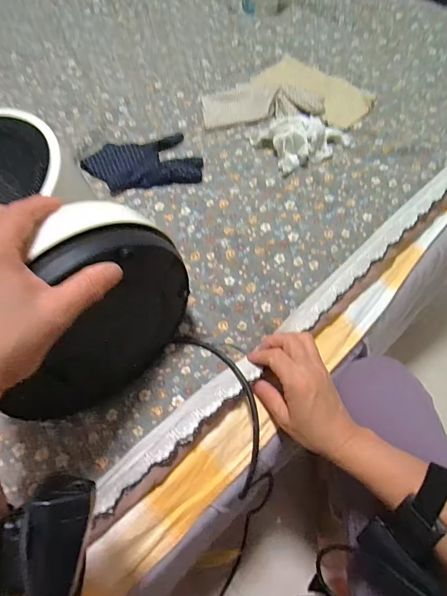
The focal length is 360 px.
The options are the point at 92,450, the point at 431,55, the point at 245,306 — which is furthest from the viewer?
the point at 431,55

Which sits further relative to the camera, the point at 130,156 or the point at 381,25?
the point at 381,25

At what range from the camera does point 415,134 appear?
51.9cm

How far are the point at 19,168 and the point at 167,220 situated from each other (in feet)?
0.55

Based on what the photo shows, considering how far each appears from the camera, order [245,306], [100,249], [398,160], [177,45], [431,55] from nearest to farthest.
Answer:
[100,249] < [245,306] < [398,160] < [431,55] < [177,45]

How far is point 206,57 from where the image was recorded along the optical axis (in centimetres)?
64.9

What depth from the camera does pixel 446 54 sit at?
59.7 cm

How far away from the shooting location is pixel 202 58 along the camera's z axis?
648mm

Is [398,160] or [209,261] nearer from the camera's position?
[209,261]

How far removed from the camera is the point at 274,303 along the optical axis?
425 mm

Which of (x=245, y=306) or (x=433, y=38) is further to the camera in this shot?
(x=433, y=38)

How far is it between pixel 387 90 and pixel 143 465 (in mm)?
614

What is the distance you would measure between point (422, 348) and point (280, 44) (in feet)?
3.81

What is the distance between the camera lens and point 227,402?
1.264 feet

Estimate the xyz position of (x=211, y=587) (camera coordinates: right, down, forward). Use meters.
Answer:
(-0.024, 0.547, 0.688)

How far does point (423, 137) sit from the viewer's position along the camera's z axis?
20.23 inches

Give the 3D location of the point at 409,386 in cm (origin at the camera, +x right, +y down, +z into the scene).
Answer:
(22.0, 10.5, 43.2)

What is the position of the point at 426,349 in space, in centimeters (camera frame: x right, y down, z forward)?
(75.9, 19.4, 136.5)

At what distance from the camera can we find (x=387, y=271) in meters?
0.46

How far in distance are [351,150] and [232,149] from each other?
0.539 ft

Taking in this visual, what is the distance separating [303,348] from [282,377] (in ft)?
0.14

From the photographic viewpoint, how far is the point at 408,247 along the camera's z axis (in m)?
0.48

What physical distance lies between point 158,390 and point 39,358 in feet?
0.55
